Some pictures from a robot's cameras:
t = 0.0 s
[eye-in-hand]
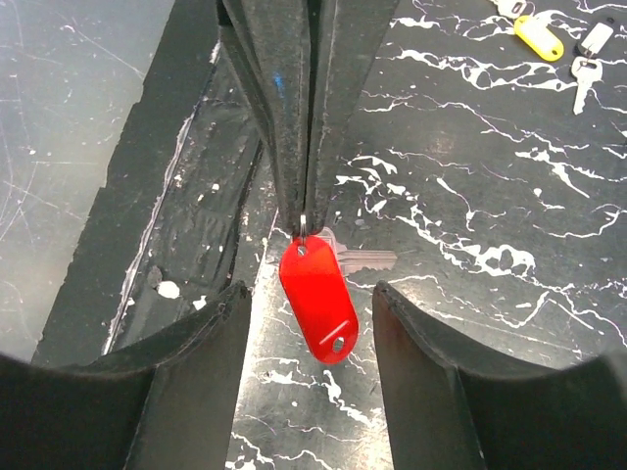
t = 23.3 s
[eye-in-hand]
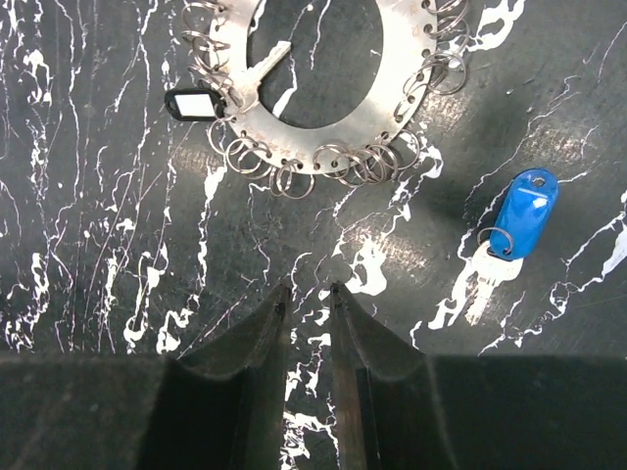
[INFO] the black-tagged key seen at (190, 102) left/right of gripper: Left
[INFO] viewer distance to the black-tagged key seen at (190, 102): 0.255m
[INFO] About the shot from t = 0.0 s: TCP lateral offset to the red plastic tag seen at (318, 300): Right: 0.003m
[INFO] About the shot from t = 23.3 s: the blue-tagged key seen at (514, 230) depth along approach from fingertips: 0.050m
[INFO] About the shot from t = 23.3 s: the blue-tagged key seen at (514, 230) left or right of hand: Right
